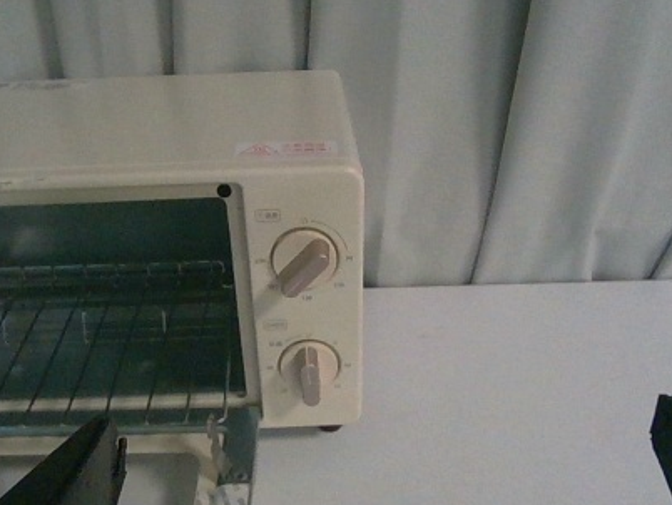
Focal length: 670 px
Question: What's the distance to the spot at pixel (413,19) from the camera position?
Answer: The spot at pixel (413,19) sits about 0.49 metres away.

Question: Find the depth of the spot at pixel (664,32).
Answer: Around 0.50 metres.

Question: What depth does the camera see the spot at pixel (81,487) at?
Answer: Approximately 0.08 metres.

Question: Who's farther from the camera here, the spot at pixel (219,101) or the spot at pixel (14,263)?
Answer: the spot at pixel (14,263)

Question: Please tell me the depth of the spot at pixel (467,388) as seen from the camera.
Answer: Approximately 0.50 metres.

Question: i need the depth for the spot at pixel (45,4)
Answer: About 0.47 metres from the camera.

